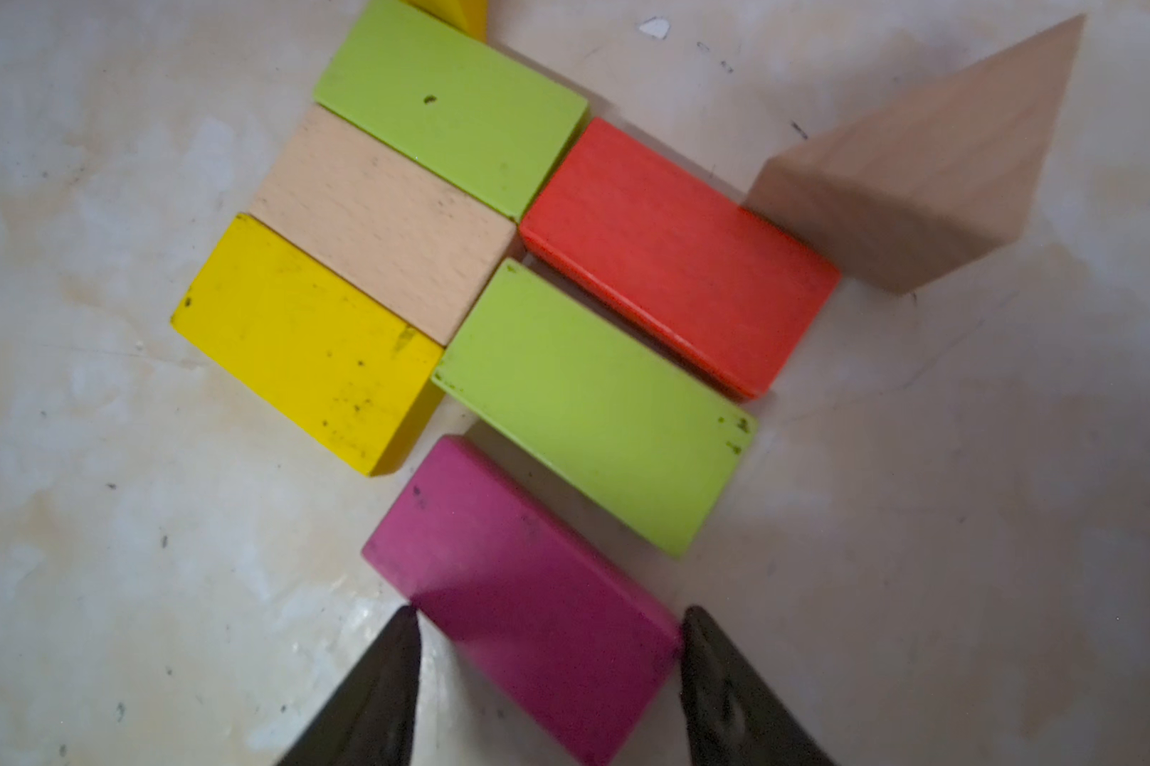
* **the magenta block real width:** 30mm.
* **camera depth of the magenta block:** 90mm.
